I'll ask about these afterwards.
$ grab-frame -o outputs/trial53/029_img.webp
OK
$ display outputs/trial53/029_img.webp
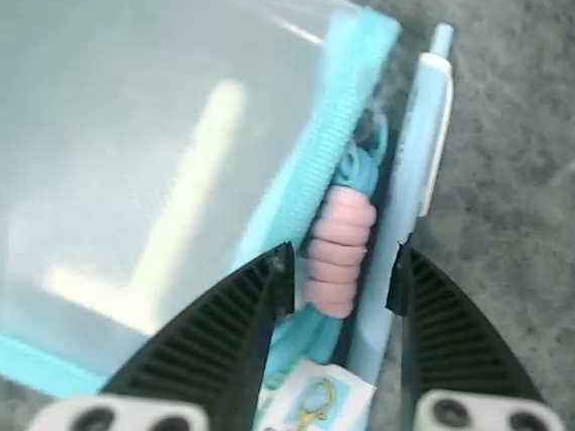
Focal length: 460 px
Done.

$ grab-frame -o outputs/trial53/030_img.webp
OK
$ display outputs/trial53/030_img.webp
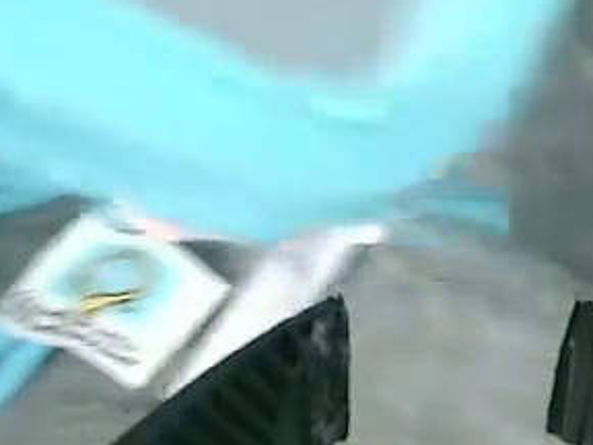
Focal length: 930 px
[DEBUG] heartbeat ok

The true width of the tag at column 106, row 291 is 2.9 cm.
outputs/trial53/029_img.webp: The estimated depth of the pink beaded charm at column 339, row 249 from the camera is 13.5 cm.
